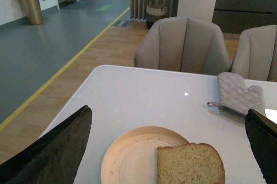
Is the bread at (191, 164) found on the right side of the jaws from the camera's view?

yep

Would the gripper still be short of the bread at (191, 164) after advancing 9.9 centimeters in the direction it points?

yep

